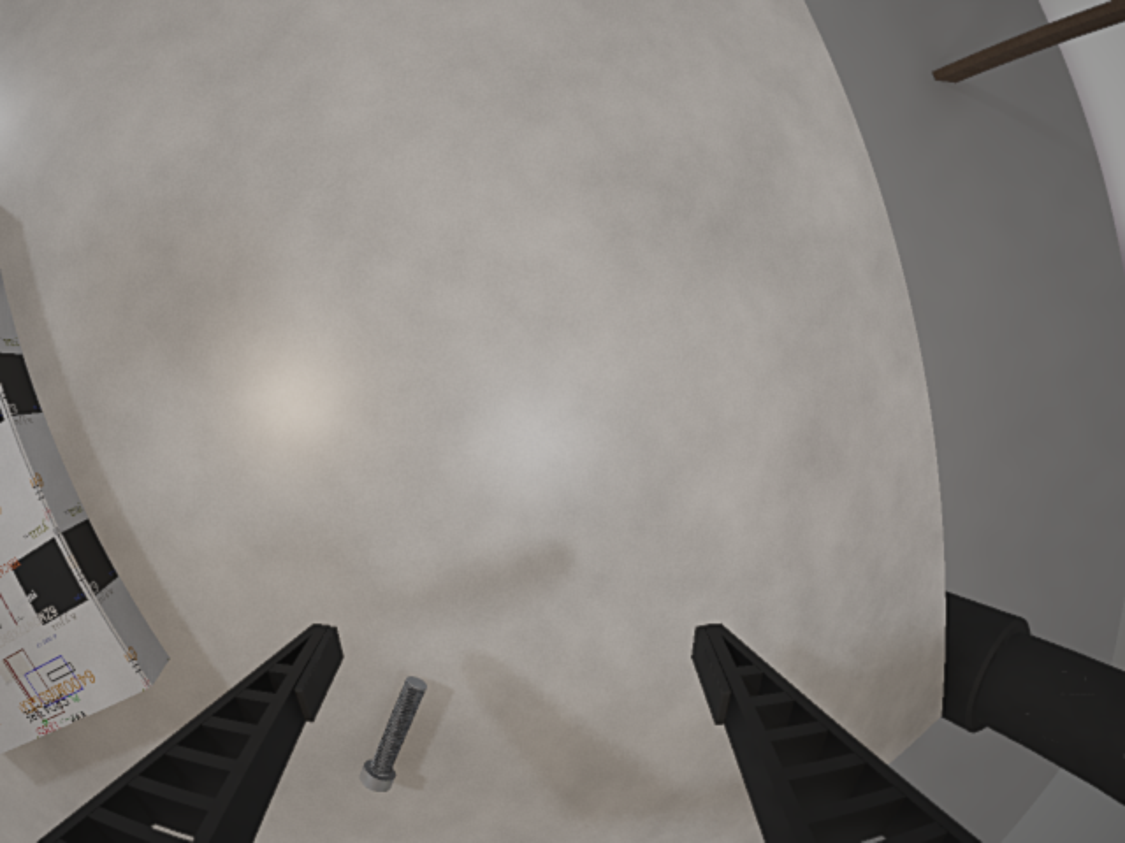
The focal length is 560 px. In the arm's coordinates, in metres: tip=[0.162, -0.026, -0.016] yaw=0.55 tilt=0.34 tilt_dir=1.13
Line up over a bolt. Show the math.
Bolt: at (392, 736)
Where the gripper would land: (478, 582)
Gap right in the image ≈ -0.035 m
Gap up in the image ≈ -0.052 m
Image right, in the arm's axes = (cos(yaw), sin(yaw)) = (cos(0.55), sin(0.55)) = (0.853, 0.523)
Image up, in the arm's axes = (-sin(yaw), cos(yaw)) = (-0.523, 0.853)
Move = gap right × image right + gap up × image up = -0.035 × (0.853, 0.523) + (-0.052) × (-0.523, 0.853) = (-0.003, -0.063) m
Target = tip + move = (0.162, -0.026) + (-0.003, -0.063) = (0.159, -0.089) m
Length of the move = √((-0.003)² + (-0.063)²) = 0.063 m
Already lined up (within 0.02 m)? 0.063 ≥ 0.02, so no
